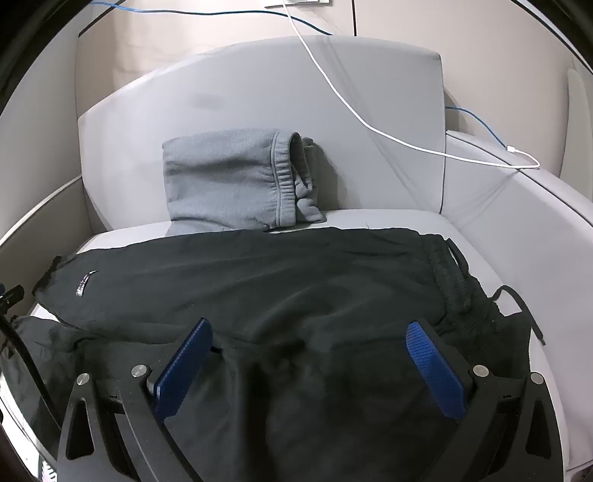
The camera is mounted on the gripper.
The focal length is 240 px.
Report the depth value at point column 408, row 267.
282 millimetres.
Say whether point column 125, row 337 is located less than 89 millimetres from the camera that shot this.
No.
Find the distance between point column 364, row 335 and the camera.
215 millimetres.
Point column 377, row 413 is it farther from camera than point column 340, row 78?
No.
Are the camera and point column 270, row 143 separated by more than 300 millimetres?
Yes.
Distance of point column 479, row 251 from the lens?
354 millimetres.
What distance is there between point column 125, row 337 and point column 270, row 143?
369 millimetres.
